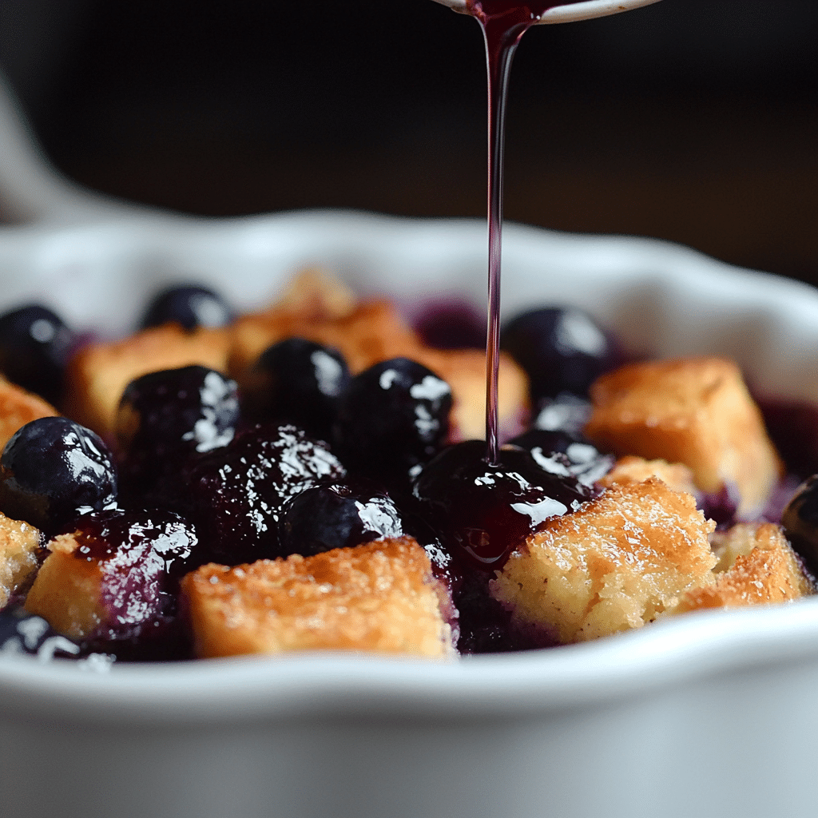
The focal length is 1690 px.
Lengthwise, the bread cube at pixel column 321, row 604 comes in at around 3 cm.
